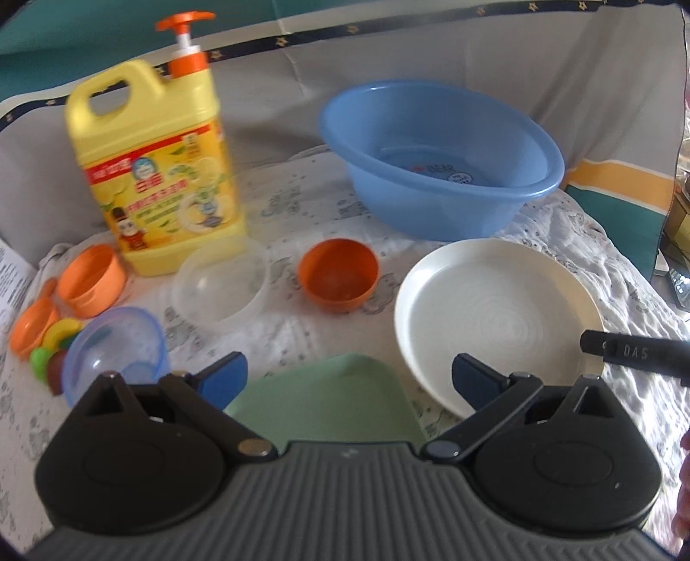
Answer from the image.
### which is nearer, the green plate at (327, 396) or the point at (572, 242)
the green plate

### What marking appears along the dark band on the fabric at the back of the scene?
Small gold stars

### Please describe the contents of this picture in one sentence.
A black two-jawed gripper with blue pads is positioned before a cloth-covered surface holding a blue basin, a white plate, a green plate or tray, a yellow pump jug, and several small bowls and cups.

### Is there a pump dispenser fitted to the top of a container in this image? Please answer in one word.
Yes

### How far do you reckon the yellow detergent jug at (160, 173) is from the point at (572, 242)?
17.5 in

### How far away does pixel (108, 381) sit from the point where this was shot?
3.0 in

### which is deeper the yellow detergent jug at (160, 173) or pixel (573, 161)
pixel (573, 161)

